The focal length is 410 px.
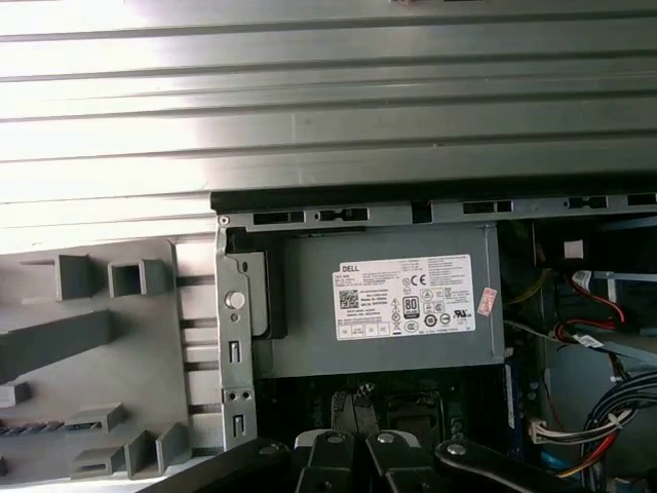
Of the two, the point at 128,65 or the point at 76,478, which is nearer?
the point at 76,478

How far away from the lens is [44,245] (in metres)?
0.376

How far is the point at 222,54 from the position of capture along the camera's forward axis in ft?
1.266

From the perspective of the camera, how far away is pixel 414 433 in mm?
357

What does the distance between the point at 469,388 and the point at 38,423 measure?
391mm

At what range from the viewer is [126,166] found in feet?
1.251

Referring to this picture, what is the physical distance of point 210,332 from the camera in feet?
1.241

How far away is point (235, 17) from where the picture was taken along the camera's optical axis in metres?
0.387

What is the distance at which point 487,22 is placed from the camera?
391 millimetres

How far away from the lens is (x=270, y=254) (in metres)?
0.214

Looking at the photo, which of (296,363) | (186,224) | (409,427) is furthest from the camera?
(186,224)

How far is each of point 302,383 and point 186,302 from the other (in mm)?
131

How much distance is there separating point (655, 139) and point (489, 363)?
0.330 m

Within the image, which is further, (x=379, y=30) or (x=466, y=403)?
(x=379, y=30)

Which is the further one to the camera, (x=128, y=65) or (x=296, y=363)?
(x=128, y=65)

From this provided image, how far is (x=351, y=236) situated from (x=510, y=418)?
0.241 meters

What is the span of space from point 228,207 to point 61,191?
26.2cm

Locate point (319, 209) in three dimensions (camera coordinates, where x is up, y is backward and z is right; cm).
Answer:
(2.3, -21.5, -0.4)

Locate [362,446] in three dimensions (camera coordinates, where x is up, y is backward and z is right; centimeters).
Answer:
(-6.0, -12.5, 1.1)

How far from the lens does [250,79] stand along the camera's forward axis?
1.266ft

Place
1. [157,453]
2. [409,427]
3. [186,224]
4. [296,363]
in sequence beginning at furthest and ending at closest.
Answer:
[186,224]
[409,427]
[157,453]
[296,363]

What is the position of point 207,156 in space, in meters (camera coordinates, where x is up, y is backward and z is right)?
(0.090, -0.383, -0.112)

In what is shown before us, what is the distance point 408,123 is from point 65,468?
0.449m
